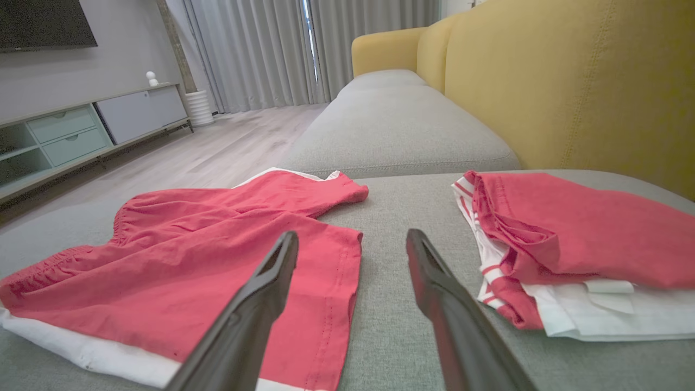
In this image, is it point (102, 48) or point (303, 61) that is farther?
point (303, 61)

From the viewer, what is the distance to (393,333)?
0.585ft

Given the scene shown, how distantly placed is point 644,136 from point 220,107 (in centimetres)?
422.6

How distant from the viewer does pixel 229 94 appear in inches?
142.00

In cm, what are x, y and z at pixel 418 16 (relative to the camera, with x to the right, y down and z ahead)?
(79.3, -226.4, 295.6)

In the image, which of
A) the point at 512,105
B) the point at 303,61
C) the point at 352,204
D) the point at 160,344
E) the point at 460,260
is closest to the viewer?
the point at 160,344

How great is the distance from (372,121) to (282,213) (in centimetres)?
57.7

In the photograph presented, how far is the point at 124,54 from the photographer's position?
233.7 centimetres

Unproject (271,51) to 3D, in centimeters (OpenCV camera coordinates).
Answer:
(-95.6, -206.7, 330.0)

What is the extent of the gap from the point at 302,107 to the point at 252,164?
199.3cm

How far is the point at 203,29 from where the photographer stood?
3.227 metres

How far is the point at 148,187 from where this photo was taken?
1569 millimetres

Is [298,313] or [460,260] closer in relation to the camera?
[298,313]

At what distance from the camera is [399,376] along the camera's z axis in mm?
157

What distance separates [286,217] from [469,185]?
19.4 centimetres

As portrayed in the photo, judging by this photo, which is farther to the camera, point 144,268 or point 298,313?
point 144,268

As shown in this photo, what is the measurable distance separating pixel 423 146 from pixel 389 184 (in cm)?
24.2

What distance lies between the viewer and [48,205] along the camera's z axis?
1523 mm

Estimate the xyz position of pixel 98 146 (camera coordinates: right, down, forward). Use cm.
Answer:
(-177.2, -49.7, 183.3)

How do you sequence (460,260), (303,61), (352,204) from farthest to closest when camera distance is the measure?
1. (303,61)
2. (352,204)
3. (460,260)

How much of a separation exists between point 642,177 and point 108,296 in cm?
79.6

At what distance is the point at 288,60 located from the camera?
3328mm

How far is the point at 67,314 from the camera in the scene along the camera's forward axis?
0.665ft
